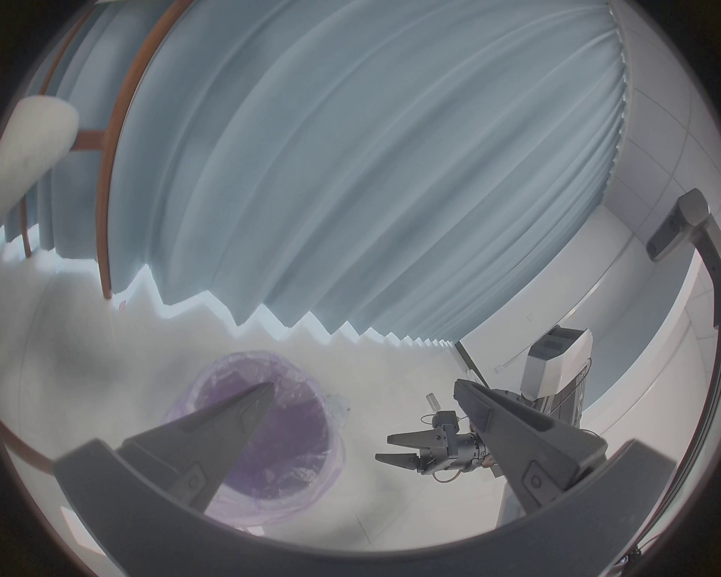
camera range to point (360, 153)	12 inches.
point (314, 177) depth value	13 inches.
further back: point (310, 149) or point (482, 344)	Point (482, 344).
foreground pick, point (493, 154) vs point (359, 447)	Point (493, 154).
